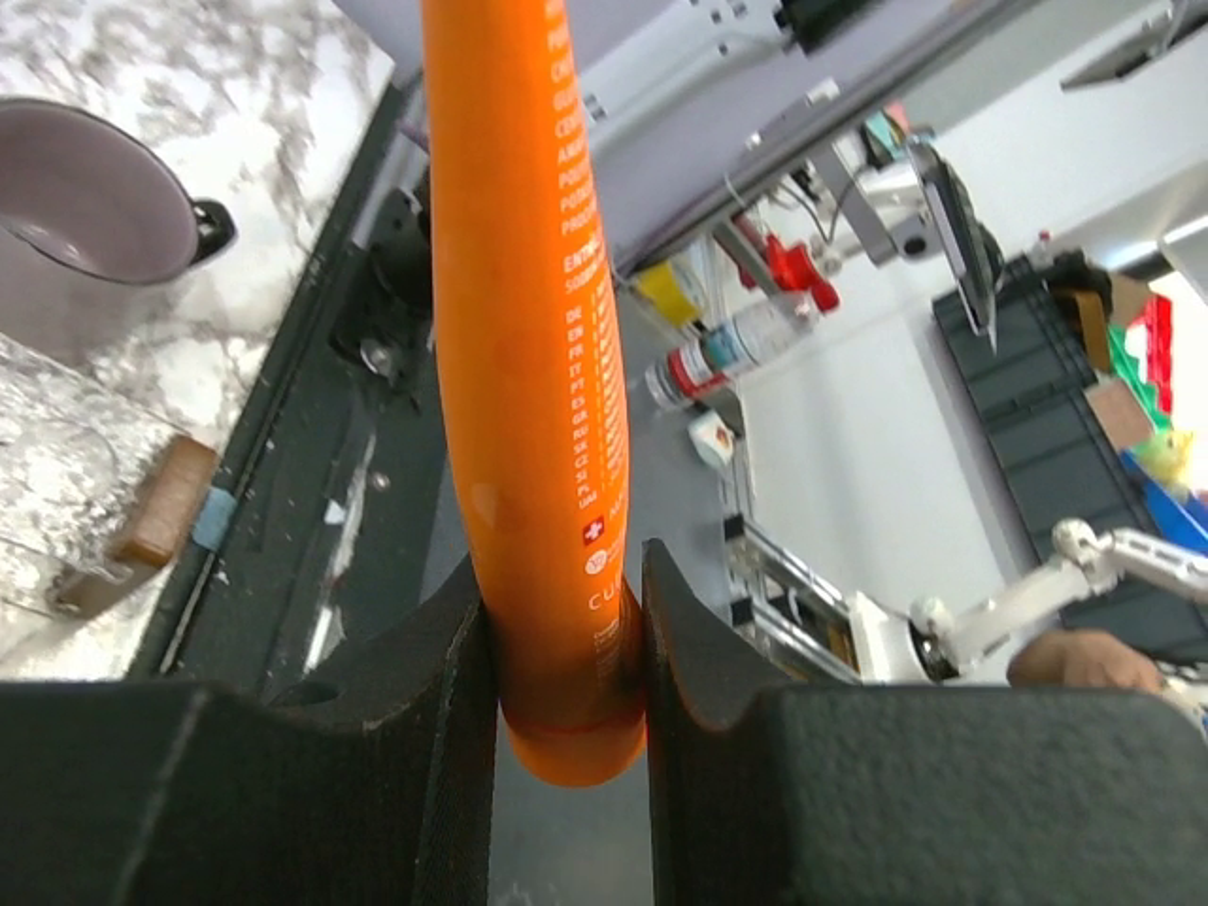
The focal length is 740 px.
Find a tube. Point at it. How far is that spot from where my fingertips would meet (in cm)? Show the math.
Where the fingertips would meet: pixel (576, 556), depth ≈ 14.9 cm
Tube: pixel (531, 284), depth ≈ 7.9 cm
Ahead = object depth - fingertip depth = 7.9 - 14.9 = -7.0 cm
Right of the fingertips ≈ -0.2 cm
Down from the fingertips ≈ -3.8 cm
Distance = sqrt(ahead^2 + right^2 + down^2) = sqrt((-7.0)^2 + (-0.2)^2 + (-3.8)^2) = 8.0 cm
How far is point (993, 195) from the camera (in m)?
2.847
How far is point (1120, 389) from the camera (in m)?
2.199
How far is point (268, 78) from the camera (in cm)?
57.1
